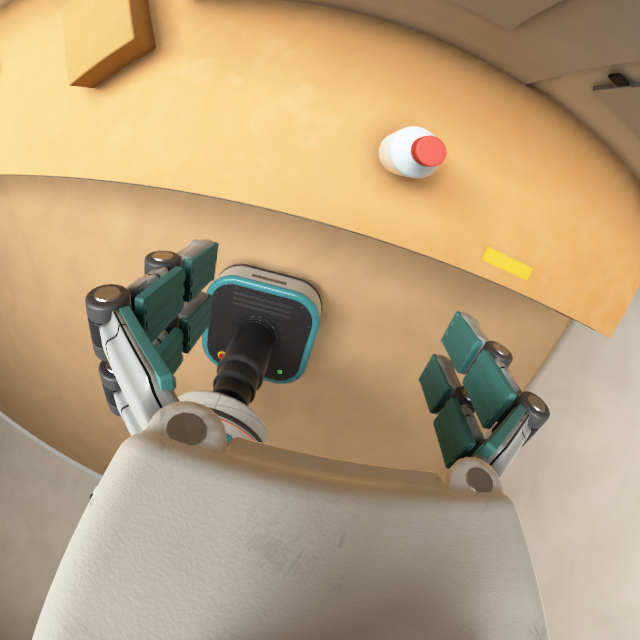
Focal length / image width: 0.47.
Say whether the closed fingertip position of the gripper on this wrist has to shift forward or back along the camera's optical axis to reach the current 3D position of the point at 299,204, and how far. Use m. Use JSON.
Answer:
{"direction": "forward", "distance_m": 0.229}

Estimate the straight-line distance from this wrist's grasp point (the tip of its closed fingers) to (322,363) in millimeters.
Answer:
1360

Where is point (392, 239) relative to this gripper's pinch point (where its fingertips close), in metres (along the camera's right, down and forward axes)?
(0.094, -0.109, 0.245)

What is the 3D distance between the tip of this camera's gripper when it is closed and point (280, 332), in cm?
103.9

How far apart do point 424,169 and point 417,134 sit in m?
0.04

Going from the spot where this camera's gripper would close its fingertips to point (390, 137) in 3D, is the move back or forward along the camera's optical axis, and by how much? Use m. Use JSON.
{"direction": "forward", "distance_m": 0.122}

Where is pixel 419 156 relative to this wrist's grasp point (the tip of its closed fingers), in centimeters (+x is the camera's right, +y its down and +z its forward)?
(7.9, -13.6, 6.9)

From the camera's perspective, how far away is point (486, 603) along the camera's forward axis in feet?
0.09

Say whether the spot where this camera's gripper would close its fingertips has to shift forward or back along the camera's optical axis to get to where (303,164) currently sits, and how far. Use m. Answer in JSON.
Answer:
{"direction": "forward", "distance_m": 0.202}

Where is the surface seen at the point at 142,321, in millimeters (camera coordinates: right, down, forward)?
(-55, 0, 82)

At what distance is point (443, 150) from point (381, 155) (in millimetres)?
119

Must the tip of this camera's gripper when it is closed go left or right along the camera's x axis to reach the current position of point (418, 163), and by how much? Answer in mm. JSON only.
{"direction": "right", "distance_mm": 84}

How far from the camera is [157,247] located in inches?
48.14

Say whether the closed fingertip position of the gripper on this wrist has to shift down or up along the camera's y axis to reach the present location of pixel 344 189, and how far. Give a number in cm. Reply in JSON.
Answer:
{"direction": "up", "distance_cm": 16.8}

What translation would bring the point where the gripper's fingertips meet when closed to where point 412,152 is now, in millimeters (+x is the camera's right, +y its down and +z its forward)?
(77, -146, 79)

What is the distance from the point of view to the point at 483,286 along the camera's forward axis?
1229 millimetres

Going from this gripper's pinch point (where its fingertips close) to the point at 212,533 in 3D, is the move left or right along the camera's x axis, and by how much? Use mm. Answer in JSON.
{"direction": "left", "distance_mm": 20}

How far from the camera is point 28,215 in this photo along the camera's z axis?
3.673 feet

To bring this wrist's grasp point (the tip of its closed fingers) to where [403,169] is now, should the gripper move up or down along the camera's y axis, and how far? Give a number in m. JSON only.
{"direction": "up", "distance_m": 0.147}

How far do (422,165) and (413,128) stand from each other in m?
0.05
